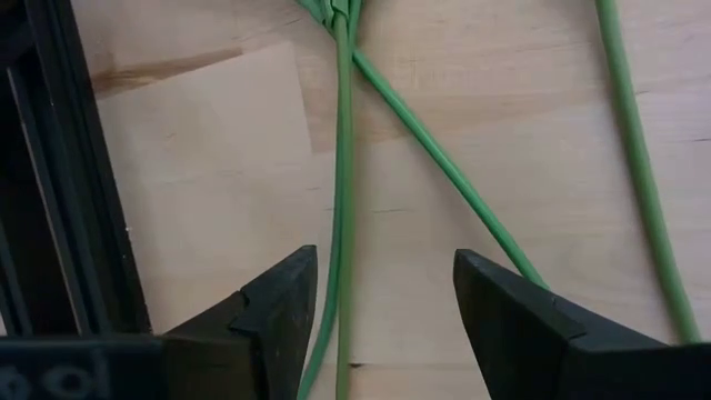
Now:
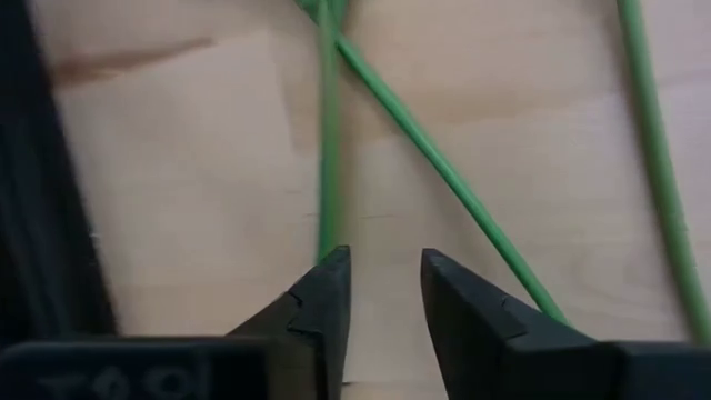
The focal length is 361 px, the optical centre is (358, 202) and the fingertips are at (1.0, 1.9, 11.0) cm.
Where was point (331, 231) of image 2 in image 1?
[347, 225]
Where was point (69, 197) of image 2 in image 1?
[106, 196]
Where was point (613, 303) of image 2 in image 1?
[602, 289]
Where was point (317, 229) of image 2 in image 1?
[334, 222]
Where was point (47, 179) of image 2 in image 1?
[88, 177]
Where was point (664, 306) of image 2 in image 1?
[646, 290]
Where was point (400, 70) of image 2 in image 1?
[409, 79]
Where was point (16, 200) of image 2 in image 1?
[62, 197]
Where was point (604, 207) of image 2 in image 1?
[591, 203]
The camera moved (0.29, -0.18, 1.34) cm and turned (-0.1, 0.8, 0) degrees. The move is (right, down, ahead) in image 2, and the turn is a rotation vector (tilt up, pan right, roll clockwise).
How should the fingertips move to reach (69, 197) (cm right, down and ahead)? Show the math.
Match in image 1: (106, 196)
Lens distortion: small
With the camera's turn undone = (106, 196) rotated by (0.1, -0.8, 0) degrees = (98, 195)
Parallax in x = 98 − 69 = 29 px
Pixels from centre = 98 − 358 = -260 px
Depth = (focal length × move right − pixels from centre × move ahead) ÷ parallax = (361 × 0.29 − (-260) × 1.34) ÷ 29 = (104.69 − (-348.4)) ÷ 29 = 453.09 ÷ 29 = 15.6 cm
Right of the camera ≈ -12.7 cm
Down from the camera ≈ -0.3 cm
Offset = (right, down, depth) − fingertips = (-12.7, -0.3, 15.6) − (1.0, 1.9, 11.0) = (-13.7, -2.2, 4.6) cm
Between the fingers? no
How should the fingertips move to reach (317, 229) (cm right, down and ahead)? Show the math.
Match in image 1: (334, 222)
Lens distortion: small
With the camera's turn undone = (334, 222) rotated by (0.1, -0.8, 0) degrees = (329, 221)
Parallax in x = 329 − 317 = 12 px
Pixels from centre = 329 − 358 = -29 px
Depth = (focal length × move right − pixels from centre × move ahead) ÷ parallax = (361 × 0.29 − (-29) × 1.34) ÷ 12 = (104.69 − (-38.86)) ÷ 12 = 143.55 ÷ 12 = 12.0 cm
Right of the camera = (x − centre x) × depth ÷ focal length = (317 − 358) × 12.0 ÷ 361 = -1.4 cm
Down from the camera = (y − centre y) × depth ÷ focal length = (229 − 202) × 12.0 ÷ 361 = 0.9 cm
Offset = (right, down, depth) − fingertips = (-1.4, 0.9, 12.0) − (1.0, 1.9, 11.0) = (-2.4, -1.0, 1.0) cm
Between the fingers? maybe
